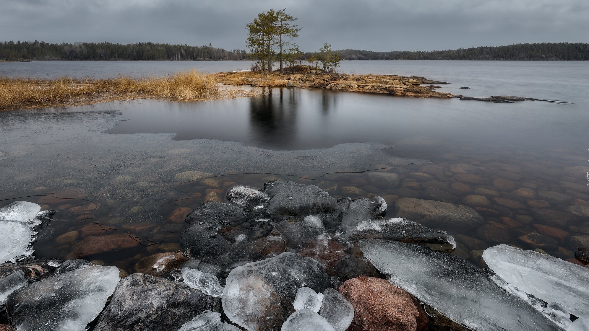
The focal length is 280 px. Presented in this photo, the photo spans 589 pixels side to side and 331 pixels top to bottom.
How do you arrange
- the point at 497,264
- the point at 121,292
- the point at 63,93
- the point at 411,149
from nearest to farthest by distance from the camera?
1. the point at 121,292
2. the point at 497,264
3. the point at 411,149
4. the point at 63,93

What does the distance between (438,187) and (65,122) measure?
9922 millimetres

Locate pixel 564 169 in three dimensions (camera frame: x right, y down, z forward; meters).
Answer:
(5.16, 0.07, 5.31)

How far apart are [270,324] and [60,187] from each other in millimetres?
4055

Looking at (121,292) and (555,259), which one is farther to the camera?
(555,259)

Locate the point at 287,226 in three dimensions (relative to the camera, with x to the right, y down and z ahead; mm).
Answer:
(-86, 737, 3297)

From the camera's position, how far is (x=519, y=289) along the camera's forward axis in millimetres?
2443

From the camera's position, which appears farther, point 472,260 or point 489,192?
point 489,192

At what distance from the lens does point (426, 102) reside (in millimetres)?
13927

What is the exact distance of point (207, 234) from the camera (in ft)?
10.4

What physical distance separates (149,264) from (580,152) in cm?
882

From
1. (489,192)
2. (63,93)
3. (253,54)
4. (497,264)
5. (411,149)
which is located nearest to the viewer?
(497,264)

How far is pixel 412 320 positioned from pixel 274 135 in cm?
603

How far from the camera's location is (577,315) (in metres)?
2.17

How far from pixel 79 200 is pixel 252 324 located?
130 inches

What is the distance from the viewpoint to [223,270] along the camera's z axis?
2.65 meters

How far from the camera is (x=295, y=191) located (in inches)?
161

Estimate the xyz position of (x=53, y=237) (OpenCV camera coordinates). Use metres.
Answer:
(-2.76, 0.83, 3.12)

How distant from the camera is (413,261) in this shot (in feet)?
8.94

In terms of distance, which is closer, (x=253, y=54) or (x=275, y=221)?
(x=275, y=221)

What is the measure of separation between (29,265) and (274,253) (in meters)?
2.31

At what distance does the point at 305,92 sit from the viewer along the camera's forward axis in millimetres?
18361

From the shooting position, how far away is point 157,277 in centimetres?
232
